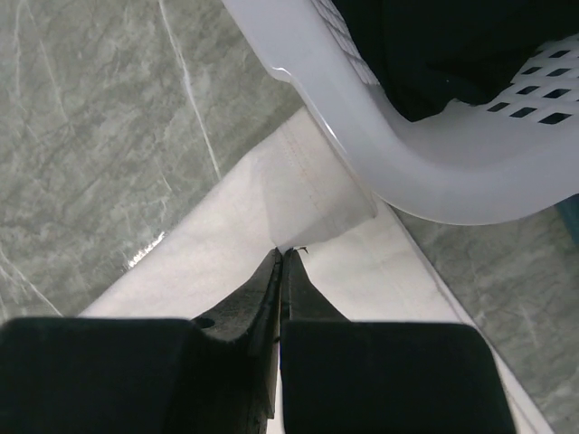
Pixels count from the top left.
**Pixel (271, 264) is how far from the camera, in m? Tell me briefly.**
Close to 0.126 m.

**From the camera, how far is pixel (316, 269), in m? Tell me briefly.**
That's 0.204 m.

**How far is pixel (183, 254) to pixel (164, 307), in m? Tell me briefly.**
The distance is about 0.037 m.

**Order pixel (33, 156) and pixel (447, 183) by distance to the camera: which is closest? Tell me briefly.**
Pixel (447, 183) sits closer.

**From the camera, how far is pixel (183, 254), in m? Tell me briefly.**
I'd estimate 0.202 m.

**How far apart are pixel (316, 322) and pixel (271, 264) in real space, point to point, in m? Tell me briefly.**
I'd say 0.092 m.

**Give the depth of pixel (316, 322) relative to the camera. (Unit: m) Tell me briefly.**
Maybe 0.035 m.

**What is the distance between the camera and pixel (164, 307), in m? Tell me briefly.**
About 0.210 m from the camera.

